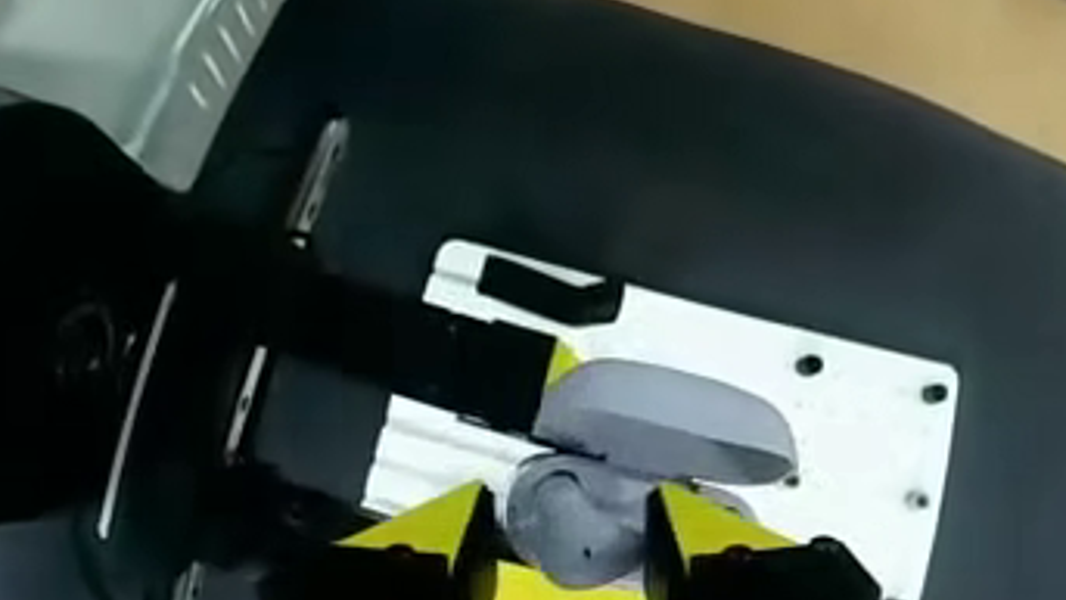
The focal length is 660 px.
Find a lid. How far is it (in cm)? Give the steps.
Position in the image: (672, 424)
Edge pixels: (545, 393), (797, 462)
Size in the image = √((797 − 545)² + (462 − 393)²) = 261 px
Actual size ≈ 4.6 cm
Depth = focal length × actual size ÷ size in the image = 660 × 4.6 ÷ 261 = 11.6 cm
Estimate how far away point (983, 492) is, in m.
0.32
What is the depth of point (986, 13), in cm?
144.3
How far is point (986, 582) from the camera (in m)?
0.30
